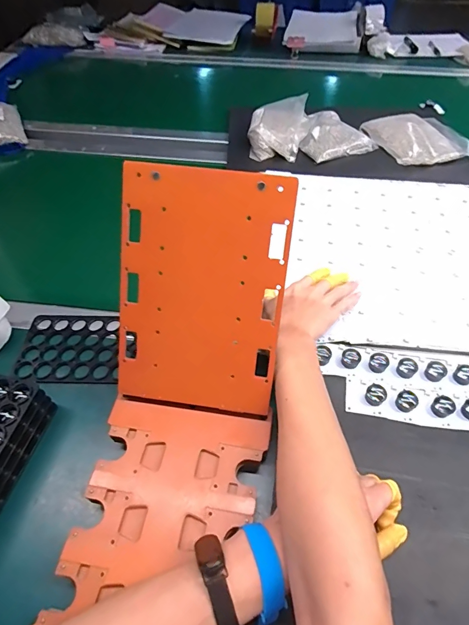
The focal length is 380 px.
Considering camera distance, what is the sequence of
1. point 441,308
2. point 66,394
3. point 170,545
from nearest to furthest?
1. point 170,545
2. point 66,394
3. point 441,308

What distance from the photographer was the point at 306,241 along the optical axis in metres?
0.59

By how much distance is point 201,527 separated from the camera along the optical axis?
33.6cm

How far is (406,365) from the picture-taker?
0.45 m

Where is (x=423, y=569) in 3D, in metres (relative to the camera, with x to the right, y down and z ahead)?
(0.173, 0.236, 0.337)

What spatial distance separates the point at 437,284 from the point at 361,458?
29.2 centimetres

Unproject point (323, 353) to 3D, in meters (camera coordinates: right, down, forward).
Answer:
(0.110, 0.051, 0.460)

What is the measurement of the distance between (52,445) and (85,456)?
0.04 m

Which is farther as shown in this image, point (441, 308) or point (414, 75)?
point (414, 75)

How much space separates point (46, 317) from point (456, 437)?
529 mm

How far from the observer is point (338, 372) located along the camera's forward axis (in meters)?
0.46

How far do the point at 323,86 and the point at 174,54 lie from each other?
0.46 metres

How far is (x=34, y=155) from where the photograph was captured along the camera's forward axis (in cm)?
81.3

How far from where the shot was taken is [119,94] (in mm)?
1280

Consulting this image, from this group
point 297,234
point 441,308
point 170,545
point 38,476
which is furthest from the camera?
point 297,234

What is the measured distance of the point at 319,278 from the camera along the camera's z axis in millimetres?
518

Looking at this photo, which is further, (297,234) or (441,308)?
(297,234)

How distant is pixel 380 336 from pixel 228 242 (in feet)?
0.86

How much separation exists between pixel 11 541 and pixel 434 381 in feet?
1.58

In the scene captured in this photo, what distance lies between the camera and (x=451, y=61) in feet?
3.55

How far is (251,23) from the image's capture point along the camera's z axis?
1.17 meters

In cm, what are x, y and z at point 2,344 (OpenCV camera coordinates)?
(-29.5, 4.1, 48.3)
